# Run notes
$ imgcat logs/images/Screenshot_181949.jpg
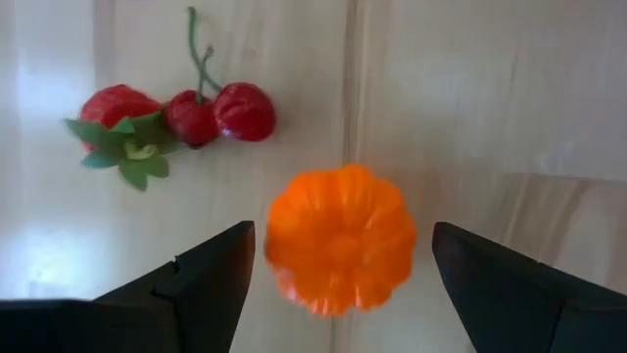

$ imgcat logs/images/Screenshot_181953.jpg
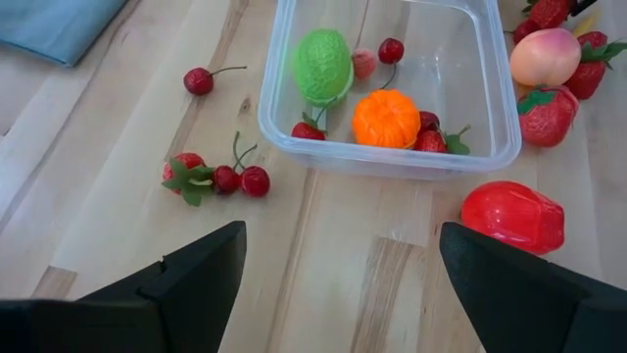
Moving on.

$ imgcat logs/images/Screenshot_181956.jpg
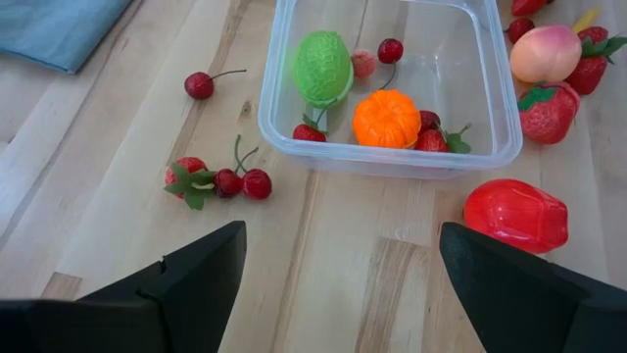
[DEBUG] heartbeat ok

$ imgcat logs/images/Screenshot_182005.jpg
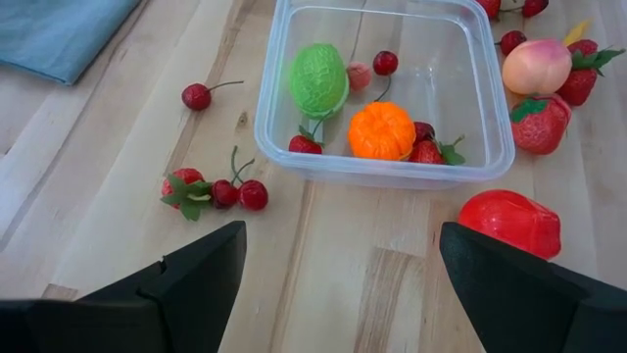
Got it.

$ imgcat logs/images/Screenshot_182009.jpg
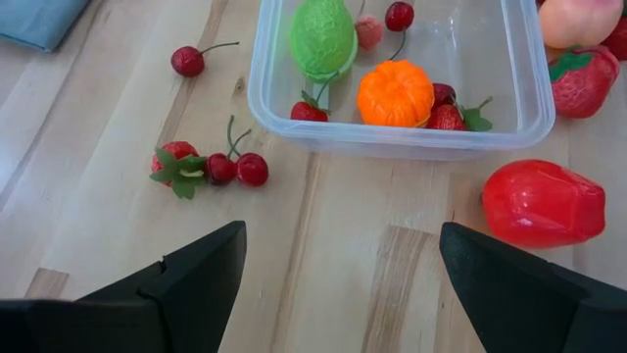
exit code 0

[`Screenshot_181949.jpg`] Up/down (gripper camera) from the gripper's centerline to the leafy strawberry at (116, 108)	Up
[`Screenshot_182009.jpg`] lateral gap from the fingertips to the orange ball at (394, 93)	Right: 4.1 centimetres
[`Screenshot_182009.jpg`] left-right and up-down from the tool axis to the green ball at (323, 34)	Left: 0.6 centimetres and up: 7.4 centimetres
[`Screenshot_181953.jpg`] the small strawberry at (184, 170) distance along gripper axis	11.2 centimetres
